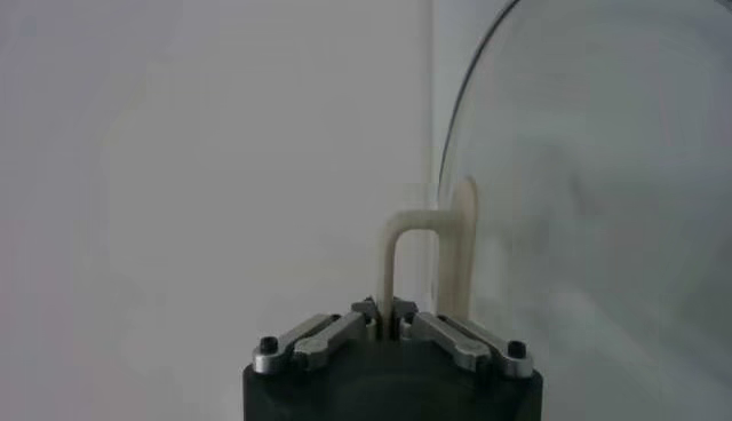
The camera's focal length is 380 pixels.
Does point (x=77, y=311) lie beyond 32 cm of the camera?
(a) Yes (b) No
a
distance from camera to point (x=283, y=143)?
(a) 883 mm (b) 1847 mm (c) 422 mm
c
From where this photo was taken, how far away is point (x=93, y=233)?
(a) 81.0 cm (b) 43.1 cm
b
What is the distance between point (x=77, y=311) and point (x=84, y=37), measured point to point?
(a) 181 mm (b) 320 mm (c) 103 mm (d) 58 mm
b
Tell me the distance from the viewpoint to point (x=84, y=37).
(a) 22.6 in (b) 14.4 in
b
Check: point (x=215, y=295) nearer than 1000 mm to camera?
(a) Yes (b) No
a
